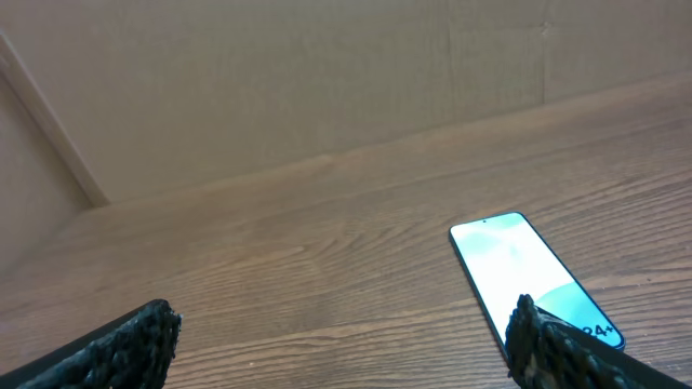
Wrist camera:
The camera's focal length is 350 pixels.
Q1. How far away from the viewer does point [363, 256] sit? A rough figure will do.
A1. 37 cm

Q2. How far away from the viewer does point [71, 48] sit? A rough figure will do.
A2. 54 cm

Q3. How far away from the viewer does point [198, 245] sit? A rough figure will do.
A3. 47 cm

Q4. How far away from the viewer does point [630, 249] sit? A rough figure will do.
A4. 29 cm

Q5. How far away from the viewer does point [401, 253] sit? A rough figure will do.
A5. 36 cm

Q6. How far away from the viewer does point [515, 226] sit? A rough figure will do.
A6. 34 cm

